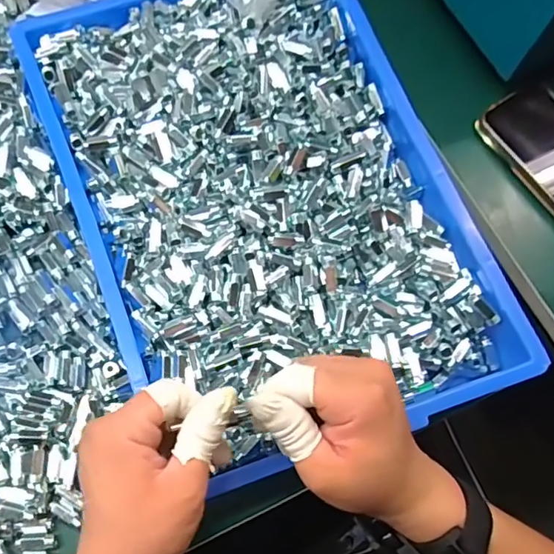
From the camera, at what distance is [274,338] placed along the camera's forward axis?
1.290 feet

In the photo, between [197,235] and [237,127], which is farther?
[237,127]

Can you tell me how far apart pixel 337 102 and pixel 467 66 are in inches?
6.59

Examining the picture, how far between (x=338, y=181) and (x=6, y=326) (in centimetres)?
29.1

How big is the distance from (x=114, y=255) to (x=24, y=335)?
0.313 ft

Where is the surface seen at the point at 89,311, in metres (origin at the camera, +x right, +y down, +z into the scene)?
(-0.152, 0.029, 0.411)

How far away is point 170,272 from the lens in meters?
0.402

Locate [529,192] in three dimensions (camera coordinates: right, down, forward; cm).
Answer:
(21.8, -6.7, 51.7)

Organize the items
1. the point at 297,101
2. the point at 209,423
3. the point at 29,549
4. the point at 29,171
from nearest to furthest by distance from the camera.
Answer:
1. the point at 209,423
2. the point at 29,549
3. the point at 29,171
4. the point at 297,101

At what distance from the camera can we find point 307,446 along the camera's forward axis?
0.287 m

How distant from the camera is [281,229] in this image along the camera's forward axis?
422mm

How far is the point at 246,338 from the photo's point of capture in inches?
15.18

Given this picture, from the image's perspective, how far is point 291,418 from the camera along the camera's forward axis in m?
0.284

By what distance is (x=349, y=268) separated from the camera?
1.442 ft

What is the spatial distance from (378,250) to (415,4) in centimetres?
30.0

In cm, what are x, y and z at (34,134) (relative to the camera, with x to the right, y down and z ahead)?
(-20.0, -11.3, 43.7)

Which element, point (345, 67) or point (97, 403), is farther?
point (345, 67)

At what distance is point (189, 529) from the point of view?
0.828ft

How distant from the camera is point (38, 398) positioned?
0.359 meters

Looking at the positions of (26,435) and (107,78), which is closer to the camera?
(26,435)

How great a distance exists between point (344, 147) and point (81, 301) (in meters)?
0.246

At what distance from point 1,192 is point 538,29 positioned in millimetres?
456

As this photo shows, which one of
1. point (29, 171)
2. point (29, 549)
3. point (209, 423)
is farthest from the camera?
point (29, 171)
